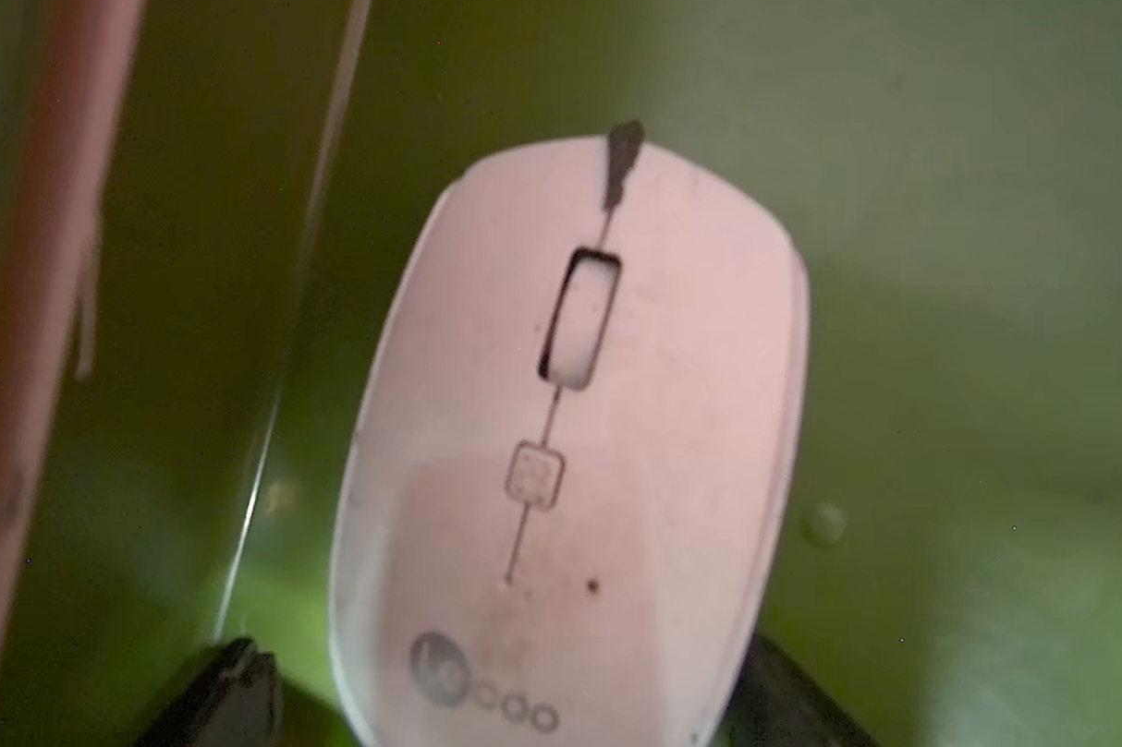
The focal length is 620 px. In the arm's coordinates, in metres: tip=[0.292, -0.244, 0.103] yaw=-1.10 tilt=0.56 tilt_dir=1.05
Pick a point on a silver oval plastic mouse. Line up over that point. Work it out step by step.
Silver oval plastic mouse: pixel (568, 474)
Going straight down, the gripper lands at: (493, 676)
Gap right in the image: about 0.013 m
Gap up in the image: about 0.033 m
Image right, in the arm's axes = (cos(yaw), sin(yaw)) = (cos(-1.10), sin(-1.10)) = (0.454, -0.891)
Image up, in the arm's axes = (-sin(yaw), cos(yaw)) = (0.891, 0.454)
Move = gap right * image right + gap up * image up = 0.013 * (0.454, -0.891) + 0.033 * (0.891, 0.454) = (0.035, 0.003) m
New position = tip + move = (0.292, -0.244) + (0.035, 0.003) = (0.327, -0.241) m
Length of the move = sqrt(0.035^2 + 0.003^2) = 0.035 m
Lined up already (within 0.02 m)? 0.035 >= 0.02, so no
